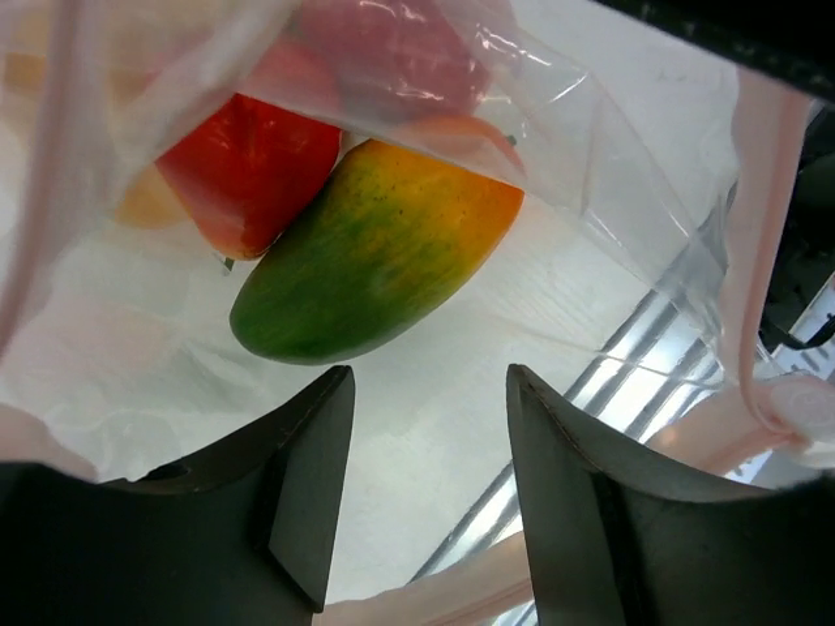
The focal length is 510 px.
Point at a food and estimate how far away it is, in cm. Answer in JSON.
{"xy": [401, 224], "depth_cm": 16.7}
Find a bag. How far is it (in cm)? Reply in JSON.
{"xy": [125, 359], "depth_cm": 24.7}
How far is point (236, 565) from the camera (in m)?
0.07
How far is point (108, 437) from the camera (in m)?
0.24
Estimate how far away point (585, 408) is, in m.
0.30
